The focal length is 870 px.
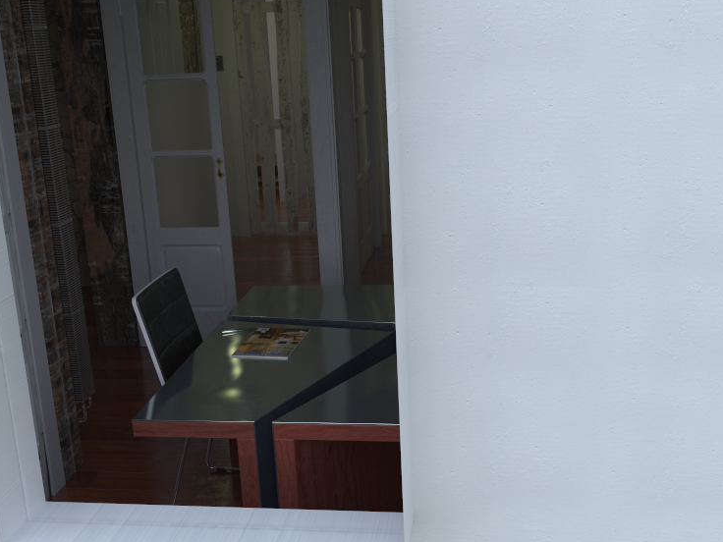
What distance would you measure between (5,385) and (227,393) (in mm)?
947

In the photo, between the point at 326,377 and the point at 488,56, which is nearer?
the point at 488,56

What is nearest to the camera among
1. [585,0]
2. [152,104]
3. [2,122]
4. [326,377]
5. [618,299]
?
[585,0]

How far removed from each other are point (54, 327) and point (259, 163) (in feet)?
23.4

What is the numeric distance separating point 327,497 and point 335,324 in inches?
34.9

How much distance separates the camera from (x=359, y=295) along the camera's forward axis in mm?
3911

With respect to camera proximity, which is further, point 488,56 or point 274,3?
point 274,3

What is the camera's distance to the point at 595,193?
1.84 meters

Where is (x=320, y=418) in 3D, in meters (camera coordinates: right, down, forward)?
(-0.13, 0.46, 2.70)

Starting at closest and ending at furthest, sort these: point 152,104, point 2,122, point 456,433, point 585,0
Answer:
1. point 585,0
2. point 456,433
3. point 2,122
4. point 152,104

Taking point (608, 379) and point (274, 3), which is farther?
point (274, 3)

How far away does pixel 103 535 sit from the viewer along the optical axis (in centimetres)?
210

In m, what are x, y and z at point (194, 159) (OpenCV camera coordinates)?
(-0.95, -0.64, 4.97)

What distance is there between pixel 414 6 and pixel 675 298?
841 millimetres

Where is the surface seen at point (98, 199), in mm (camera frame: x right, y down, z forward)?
(-1542, -419, 5132)

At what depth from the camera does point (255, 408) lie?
2798 mm

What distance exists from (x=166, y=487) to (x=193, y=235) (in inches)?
71.2

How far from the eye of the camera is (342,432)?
267cm

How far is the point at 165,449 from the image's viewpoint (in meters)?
4.01

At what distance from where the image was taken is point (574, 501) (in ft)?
6.71

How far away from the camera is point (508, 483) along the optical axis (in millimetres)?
2058

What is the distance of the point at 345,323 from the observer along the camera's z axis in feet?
11.8

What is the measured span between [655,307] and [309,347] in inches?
65.3
